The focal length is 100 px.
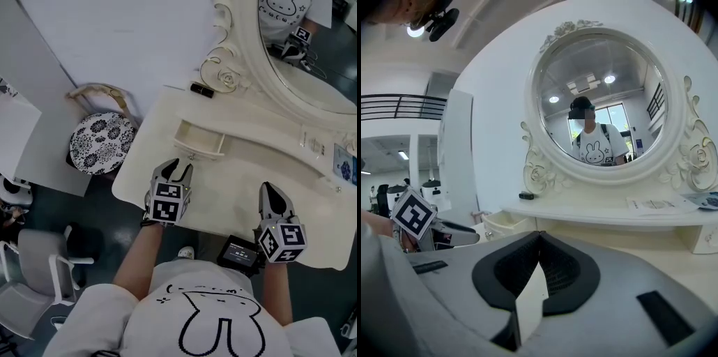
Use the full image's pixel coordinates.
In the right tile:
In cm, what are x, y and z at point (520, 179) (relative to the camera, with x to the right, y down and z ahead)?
(-9.1, 0.5, 49.0)

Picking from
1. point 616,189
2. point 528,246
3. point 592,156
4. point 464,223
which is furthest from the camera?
point 464,223

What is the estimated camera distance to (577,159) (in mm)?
301

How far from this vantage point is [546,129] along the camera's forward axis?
0.36 meters

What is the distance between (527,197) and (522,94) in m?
0.47

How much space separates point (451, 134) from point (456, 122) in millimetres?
138

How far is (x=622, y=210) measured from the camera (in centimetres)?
18.2

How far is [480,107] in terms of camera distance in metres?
0.74

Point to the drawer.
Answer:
(499, 225)

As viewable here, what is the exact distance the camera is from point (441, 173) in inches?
30.12

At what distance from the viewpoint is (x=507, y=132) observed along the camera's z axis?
51.8cm

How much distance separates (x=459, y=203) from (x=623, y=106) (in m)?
1.18

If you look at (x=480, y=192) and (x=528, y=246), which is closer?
(x=528, y=246)

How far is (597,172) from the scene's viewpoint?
258 mm

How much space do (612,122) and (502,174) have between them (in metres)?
0.56

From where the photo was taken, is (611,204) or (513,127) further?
(513,127)

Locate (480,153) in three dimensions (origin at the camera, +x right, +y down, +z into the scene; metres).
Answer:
(-0.484, -0.201, 0.774)

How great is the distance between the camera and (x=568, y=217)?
0.710 ft
